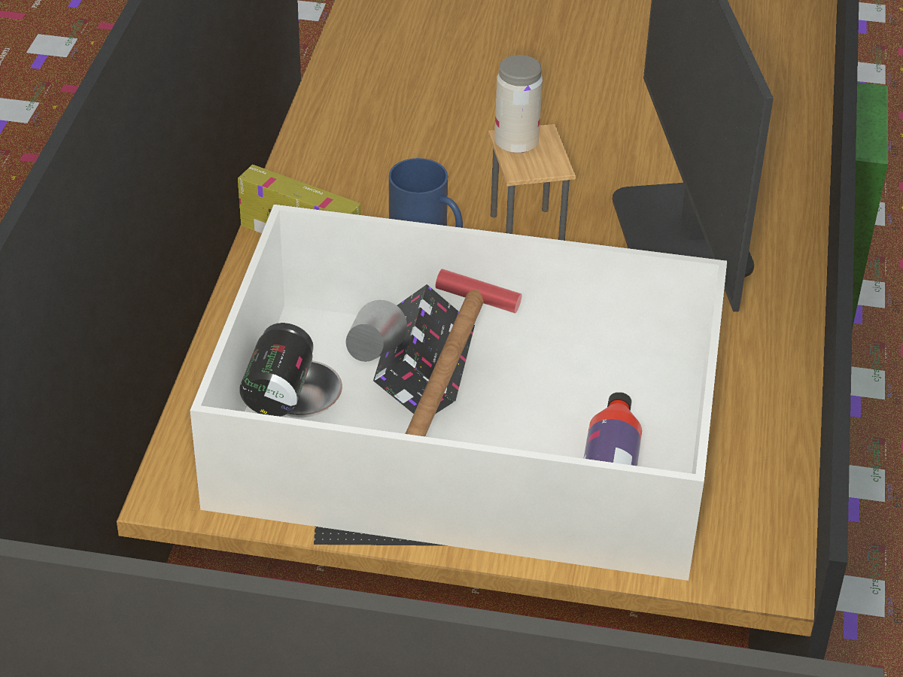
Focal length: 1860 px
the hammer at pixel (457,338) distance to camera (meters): 2.4
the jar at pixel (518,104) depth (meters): 2.5
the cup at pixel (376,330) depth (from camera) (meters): 2.3
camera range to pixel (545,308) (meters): 2.5
